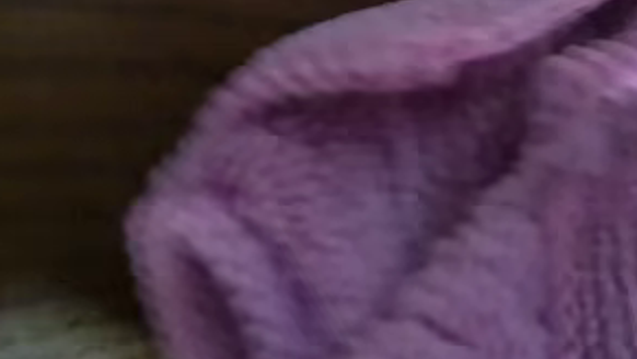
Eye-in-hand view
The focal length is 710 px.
Tell me the distance from the camera to the point at (392, 167). Roughly is fine.
8 cm

How far away from the viewer does the point at (500, 136) sit? Roughly is fine.
8 cm

Judge whether the point at (493, 82) lies more than 18 cm away from the camera. Write 1 for yes and 0 for no.
0

For this image, determine the depth of the point at (141, 178). Roughly is fine.
8 cm

Give the depth of the point at (583, 206) relative to the camera. Roughly is fine.
7 cm

